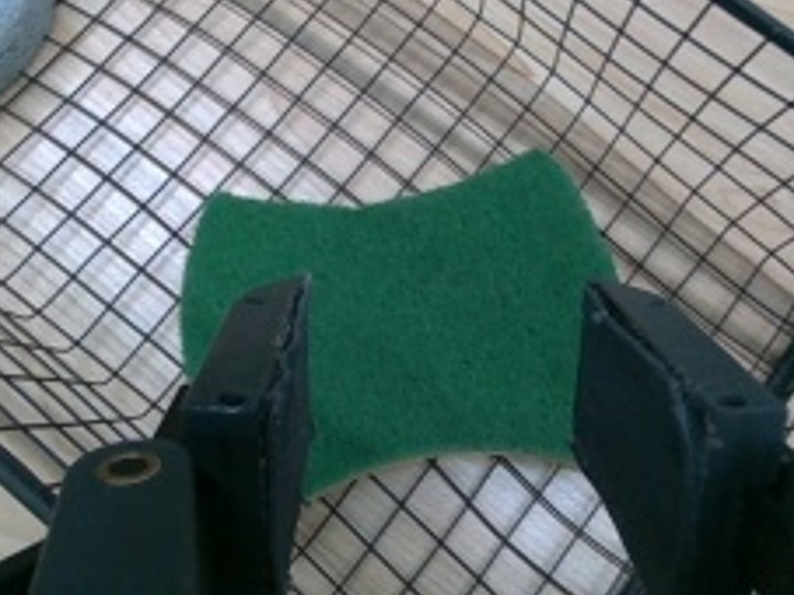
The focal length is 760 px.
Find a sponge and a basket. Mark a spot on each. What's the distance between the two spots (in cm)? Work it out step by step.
Sponge: pixel (449, 271), depth ~ 17.6 cm
Basket: pixel (337, 36), depth ~ 22.2 cm
Difference across the image ~ 7.5 cm
Depth difference = 22.2 - 17.6 = 4.6 cm
Straight-line distance = sqrt(difference across the image**2 + depth difference**2) = sqrt(7.5**2 + 4.6**2) = 8.8 cm
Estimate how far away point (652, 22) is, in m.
0.225
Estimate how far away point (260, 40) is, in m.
0.221
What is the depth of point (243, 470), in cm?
7.3
